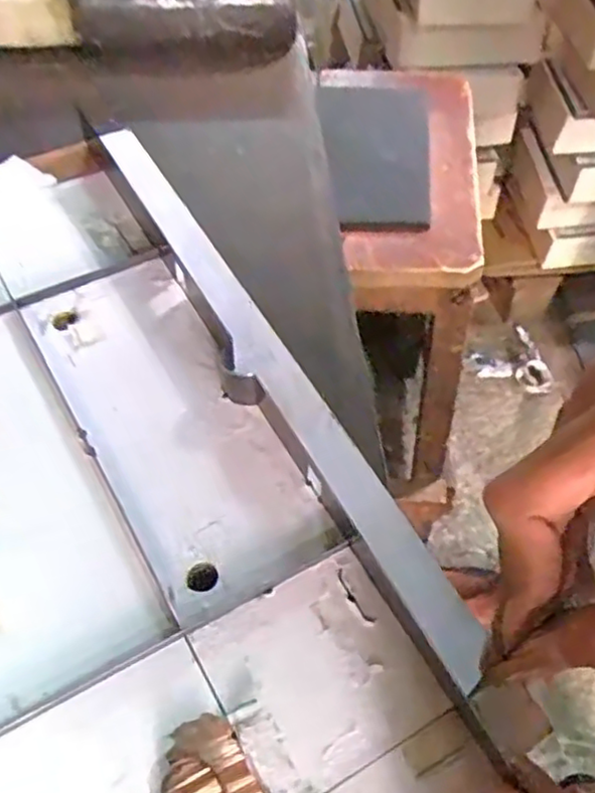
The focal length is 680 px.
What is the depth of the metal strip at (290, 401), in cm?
27.9
